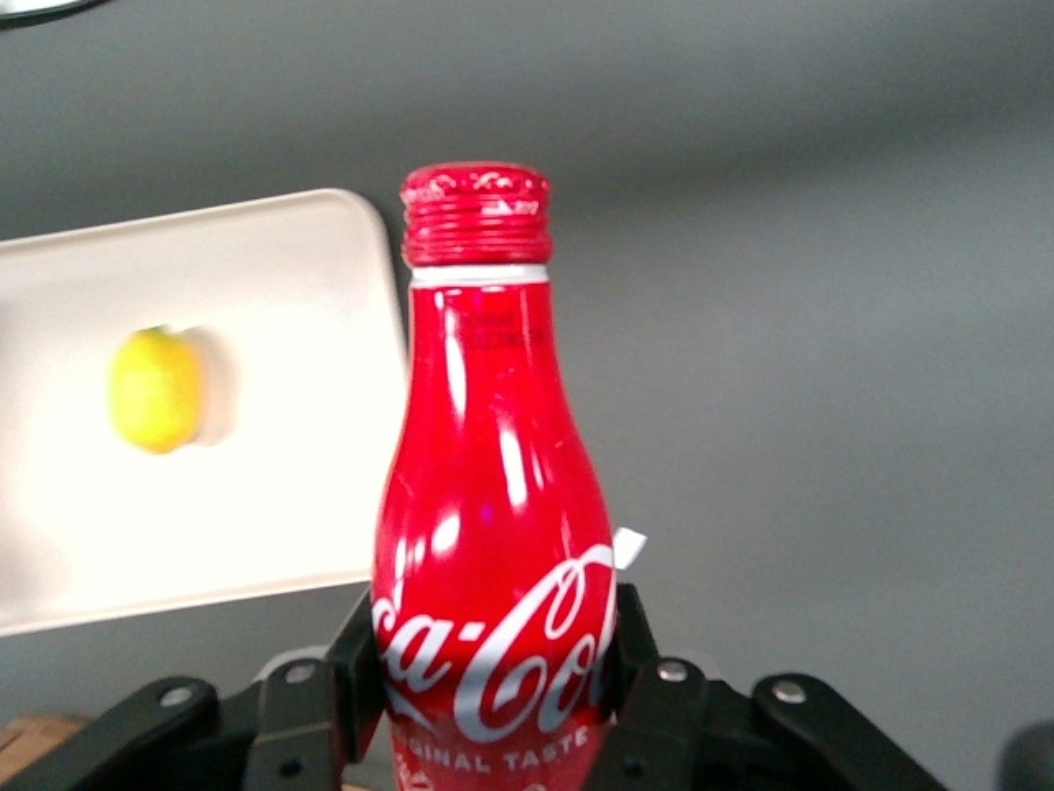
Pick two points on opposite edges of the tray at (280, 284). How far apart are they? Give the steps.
Real size ≈ 26.8 cm
Edges: (161, 217), (219, 600)
Size in pixels = √((219 − 161)² + (600 − 217)²) = 387 px
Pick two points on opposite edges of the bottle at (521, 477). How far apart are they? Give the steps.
Real size ≈ 3.9 cm
Edges: (389, 477), (595, 477)
Size in pixels = 595 − 389 = 206 px
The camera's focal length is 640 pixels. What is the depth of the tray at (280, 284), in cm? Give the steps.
Distance = focal length × real size / size in pixels = 640 × 26.8 / 387 = 44.3 cm
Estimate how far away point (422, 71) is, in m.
0.42
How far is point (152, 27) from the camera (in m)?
0.42
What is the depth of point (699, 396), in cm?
44.0
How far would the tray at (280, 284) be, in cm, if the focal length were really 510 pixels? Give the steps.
Distance = focal length × real size / size in pixels = 510 × 26.8 / 387 = 35.3 cm
